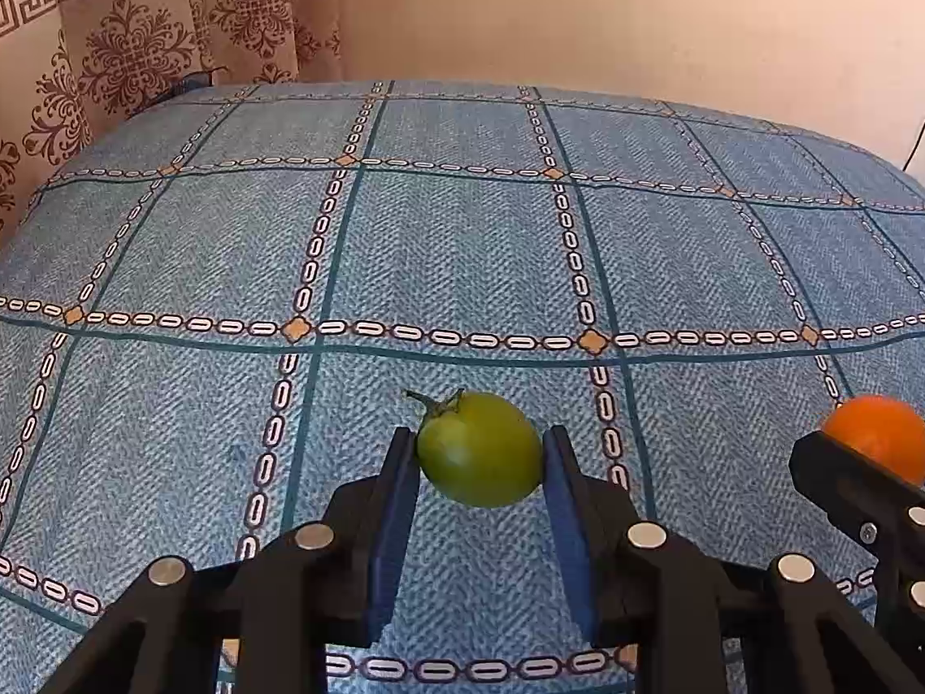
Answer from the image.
is the orange fruit at (x=875, y=424) left or right of the small green tomato at (x=478, y=450) in this picture?
1: left 2: right
Answer: 2: right
Is the small green tomato at (x=478, y=450) too big across to fit between gripper fingers set to 69 mm?
1: No 2: Yes
Answer: 1: No
